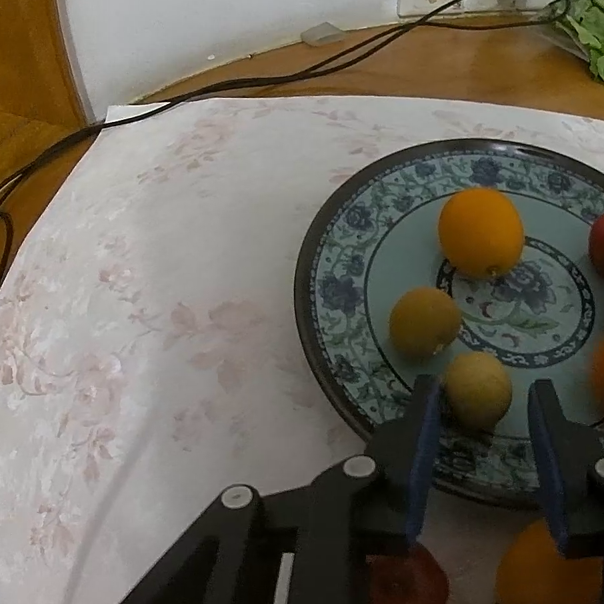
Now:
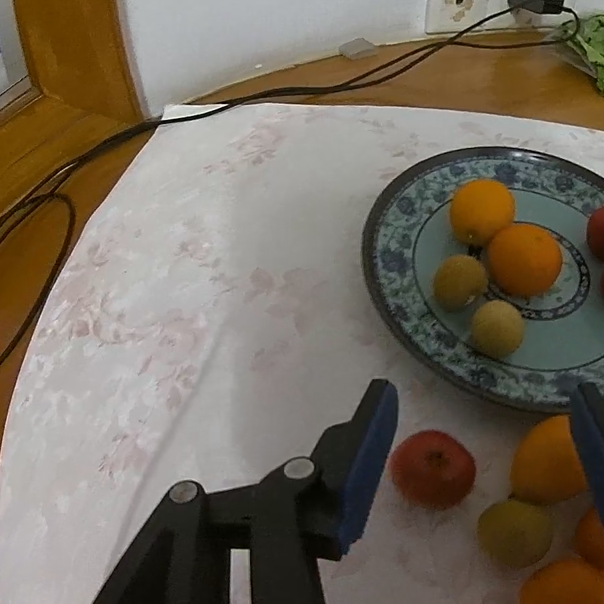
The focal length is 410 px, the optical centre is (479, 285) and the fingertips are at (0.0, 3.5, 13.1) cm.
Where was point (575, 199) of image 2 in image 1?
[573, 202]
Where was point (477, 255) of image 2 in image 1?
[448, 286]
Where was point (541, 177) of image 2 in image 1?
[529, 175]
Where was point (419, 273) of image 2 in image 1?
[372, 310]
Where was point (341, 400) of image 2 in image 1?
[275, 482]
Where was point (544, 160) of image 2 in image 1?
[533, 154]
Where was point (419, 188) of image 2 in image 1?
[375, 193]
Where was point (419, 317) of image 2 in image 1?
[371, 373]
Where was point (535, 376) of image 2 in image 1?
[527, 448]
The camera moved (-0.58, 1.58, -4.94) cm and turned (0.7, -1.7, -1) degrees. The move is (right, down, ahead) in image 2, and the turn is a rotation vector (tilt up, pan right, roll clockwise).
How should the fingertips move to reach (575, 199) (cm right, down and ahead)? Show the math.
Same point in image 1: (573, 202)
Lens distortion: small
With the camera's turn undone = (573, 202) rotated by (-0.7, 1.7, 1) degrees = (587, 208)
Shift in x = 587 - 575 = 12 px
Pixels from centre = 587 - 479 = 108 px
Depth = (focal length × move right - pixels from centre × move ahead) / shift = (410 × (-0.58) - 108 × (-4.94)) / 12 = (-237.8 - (-533.52)) / 12 = 295.72 / 12 = 24.6 cm
Right of the camera ≈ 6.0 cm
Down from the camera ≈ -5.4 cm
From the fingertips = (right, down, depth) - fingertips = (6.0, -5.4, 24.6) - (0.0, 3.5, 13.1) = (6.0, -8.9, 11.5) cm
Between the fingers? no
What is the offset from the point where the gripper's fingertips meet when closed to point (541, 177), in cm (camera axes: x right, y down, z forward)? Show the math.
Same point in image 1: (529, 175)
Lens distortion: small
With the camera's turn undone = (529, 175) rotated by (-0.7, 1.7, 1) degrees = (543, 181)
Shift in y = 181 - 177 = 4 px, too small to triangulate
Depth ≈ 26.0 cm
Right of the camera ≈ 4.0 cm
Down from the camera ≈ -7.1 cm
From the fingertips = (right, down, depth) - fingertips = (4.0, -7.1, 26.0) - (0.0, 3.5, 13.1) = (4.0, -10.6, 12.9) cm
Between the fingers? no
